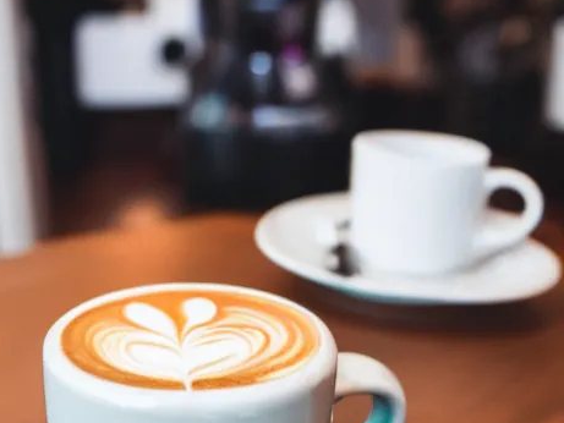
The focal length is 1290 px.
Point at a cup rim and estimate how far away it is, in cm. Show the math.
Pixel: (187, 397)
Edges: (43, 358), (337, 363)
Span in the image = √((337 - 43)² + (363 - 358)²) = 294 px
Physical span ≈ 8.3 cm
Depth = focal length × physical span / span in the image = 1290 × 8.3 / 294 = 36.4 cm
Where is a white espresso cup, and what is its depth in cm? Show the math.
Pixel: (432, 203)
Edges: (351, 193), (540, 218)
Span in the image = √((540 - 351)² + (218 - 193)²) = 191 px
Physical span ≈ 8.9 cm
Depth = focal length × physical span / span in the image = 1290 × 8.9 / 191 = 60.1 cm
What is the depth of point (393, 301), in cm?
59.1
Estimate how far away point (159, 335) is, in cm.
40.0
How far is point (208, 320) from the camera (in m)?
0.410
